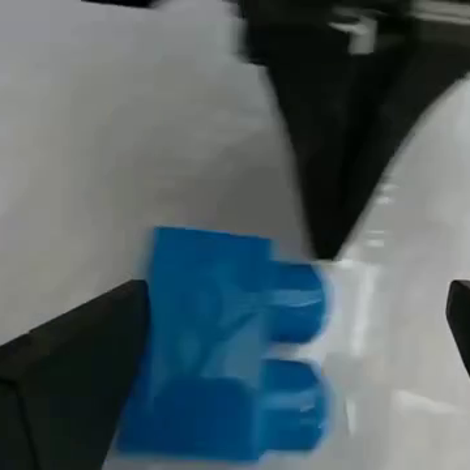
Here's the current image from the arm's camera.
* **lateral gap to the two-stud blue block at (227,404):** Left 1.8cm
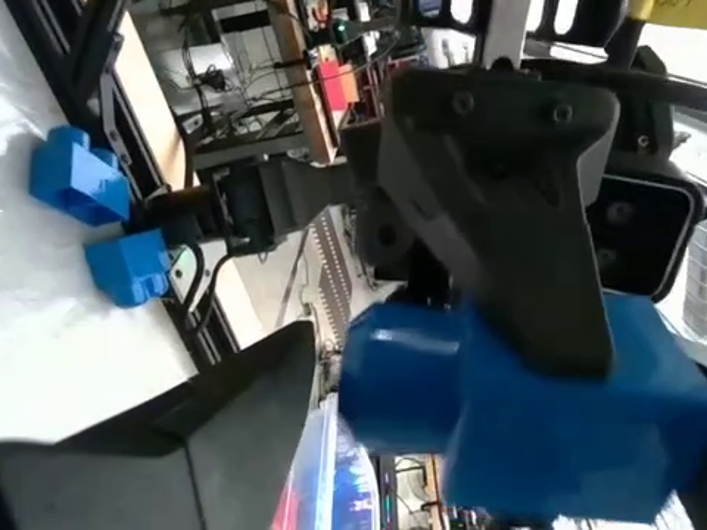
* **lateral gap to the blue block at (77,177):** Left 24.9cm
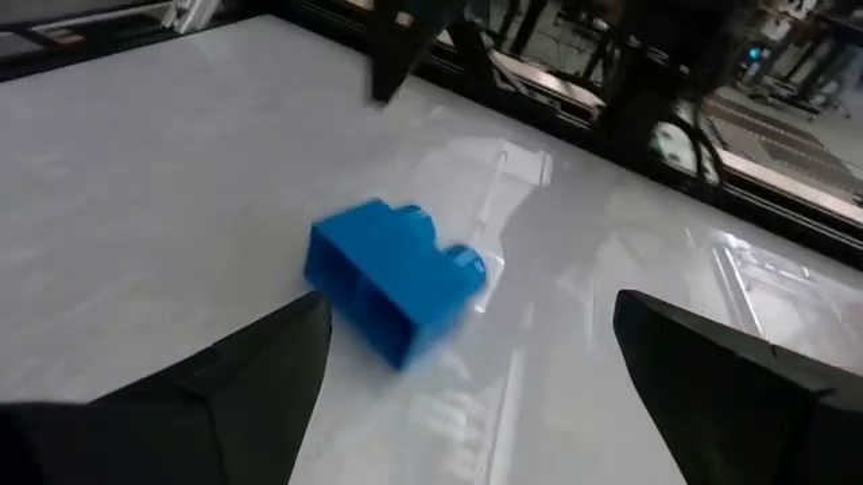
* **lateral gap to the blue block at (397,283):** Left 2.3cm
